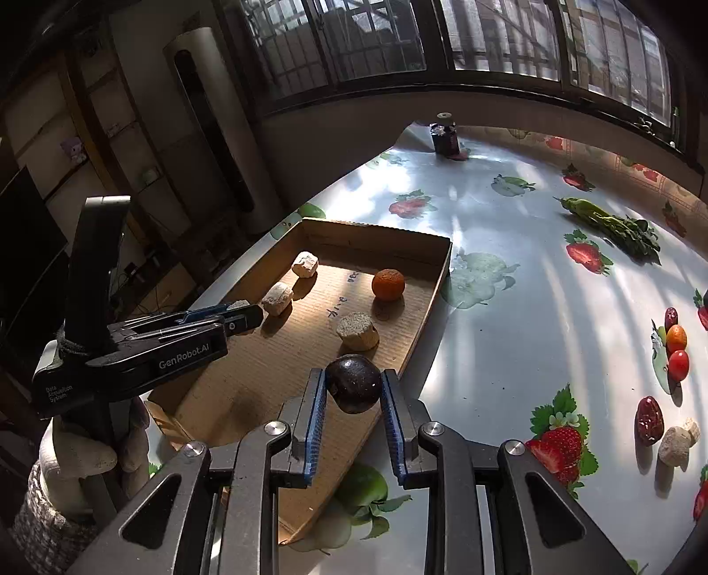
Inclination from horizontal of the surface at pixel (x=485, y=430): 0°
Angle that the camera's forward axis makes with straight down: 46°
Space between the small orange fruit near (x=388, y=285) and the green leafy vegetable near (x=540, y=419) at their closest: 15.9 centimetres
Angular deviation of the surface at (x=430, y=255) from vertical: 15°
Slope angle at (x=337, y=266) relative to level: 0°
